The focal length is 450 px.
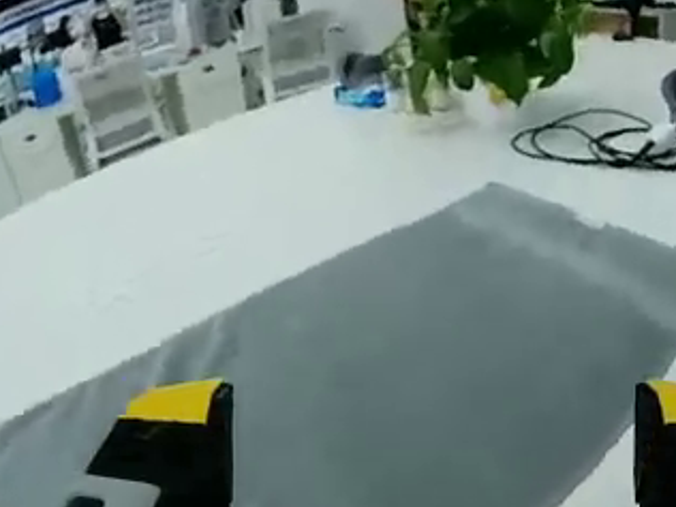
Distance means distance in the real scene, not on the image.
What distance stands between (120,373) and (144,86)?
2527 millimetres

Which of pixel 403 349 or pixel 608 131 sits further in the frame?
pixel 608 131

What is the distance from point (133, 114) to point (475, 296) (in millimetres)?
2587

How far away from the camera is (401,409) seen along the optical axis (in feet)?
1.08

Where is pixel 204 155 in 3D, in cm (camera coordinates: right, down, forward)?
(-29.1, -19.5, 92.2)

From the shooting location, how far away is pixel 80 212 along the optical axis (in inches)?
31.62

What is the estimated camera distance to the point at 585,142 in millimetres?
633

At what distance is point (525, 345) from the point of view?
347 millimetres

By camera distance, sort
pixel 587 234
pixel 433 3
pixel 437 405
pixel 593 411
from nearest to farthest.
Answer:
1. pixel 593 411
2. pixel 437 405
3. pixel 587 234
4. pixel 433 3

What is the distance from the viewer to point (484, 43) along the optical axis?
65.1cm

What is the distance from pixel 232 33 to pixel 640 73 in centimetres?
308.9

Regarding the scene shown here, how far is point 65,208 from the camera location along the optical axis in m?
0.85

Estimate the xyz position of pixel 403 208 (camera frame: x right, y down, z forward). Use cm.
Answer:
(8.4, -5.8, 57.8)

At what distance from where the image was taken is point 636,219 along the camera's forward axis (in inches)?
17.41

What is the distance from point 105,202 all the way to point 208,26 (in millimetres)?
2912

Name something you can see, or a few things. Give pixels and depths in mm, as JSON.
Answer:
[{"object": "potted green plant", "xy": [490, 35], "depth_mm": 639}, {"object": "grey towel", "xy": [407, 398], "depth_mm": 336}, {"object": "white table", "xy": [170, 238], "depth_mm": 636}]

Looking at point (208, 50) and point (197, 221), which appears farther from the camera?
point (208, 50)

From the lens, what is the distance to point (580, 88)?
0.87m
